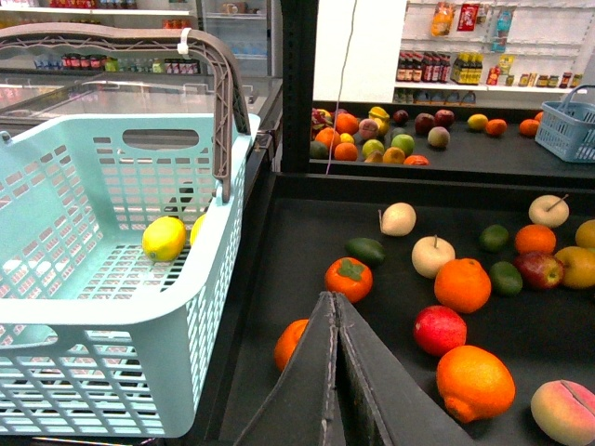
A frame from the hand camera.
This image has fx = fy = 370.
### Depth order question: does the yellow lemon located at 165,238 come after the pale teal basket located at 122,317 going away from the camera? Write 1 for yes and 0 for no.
1

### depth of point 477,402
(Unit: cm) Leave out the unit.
46.3

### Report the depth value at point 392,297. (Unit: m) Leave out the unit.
0.692

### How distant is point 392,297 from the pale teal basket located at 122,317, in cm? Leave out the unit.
58.0

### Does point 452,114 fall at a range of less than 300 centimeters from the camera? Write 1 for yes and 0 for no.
1

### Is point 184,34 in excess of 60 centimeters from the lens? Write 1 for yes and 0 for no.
0

